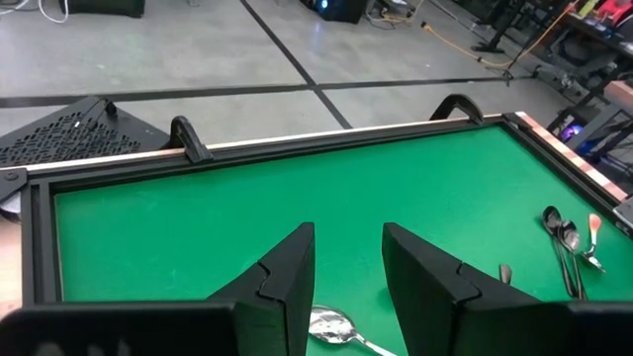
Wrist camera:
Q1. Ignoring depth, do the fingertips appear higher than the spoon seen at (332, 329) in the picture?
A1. yes

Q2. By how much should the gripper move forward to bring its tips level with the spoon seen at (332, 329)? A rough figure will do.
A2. roughly 14 centimeters

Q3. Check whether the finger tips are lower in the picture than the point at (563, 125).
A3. yes

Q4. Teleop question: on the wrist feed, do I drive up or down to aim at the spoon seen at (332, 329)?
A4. down

